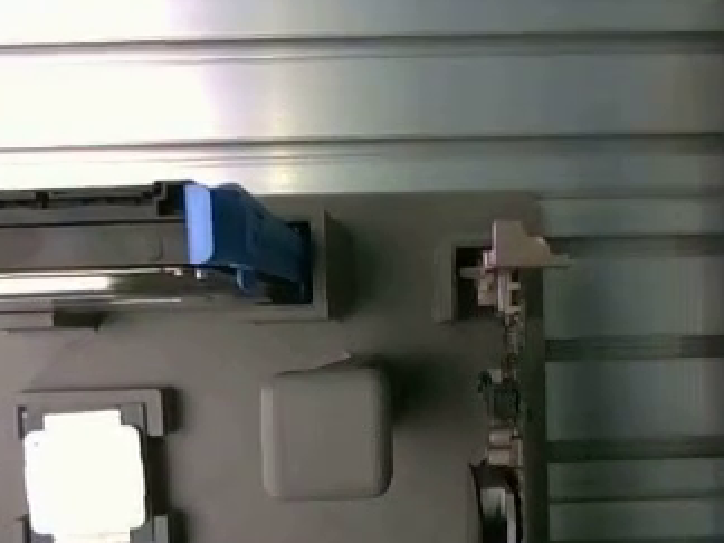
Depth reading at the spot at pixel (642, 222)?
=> 33.5 cm
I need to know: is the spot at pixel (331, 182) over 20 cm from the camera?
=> Yes
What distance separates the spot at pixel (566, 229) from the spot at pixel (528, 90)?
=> 5.5 cm
